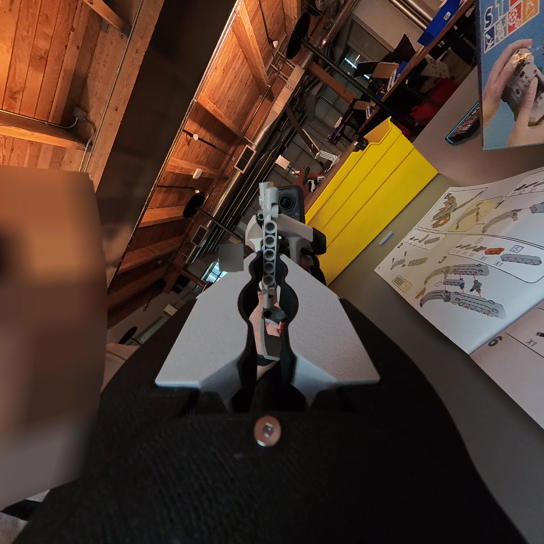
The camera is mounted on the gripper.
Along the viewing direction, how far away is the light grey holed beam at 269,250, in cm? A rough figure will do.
around 13 cm
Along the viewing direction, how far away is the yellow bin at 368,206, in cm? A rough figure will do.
around 34 cm
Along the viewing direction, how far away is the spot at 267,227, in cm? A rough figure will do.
around 14 cm
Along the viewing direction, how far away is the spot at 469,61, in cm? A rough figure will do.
around 205 cm
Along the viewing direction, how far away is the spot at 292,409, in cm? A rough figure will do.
around 26 cm
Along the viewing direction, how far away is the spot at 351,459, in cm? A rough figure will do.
around 5 cm
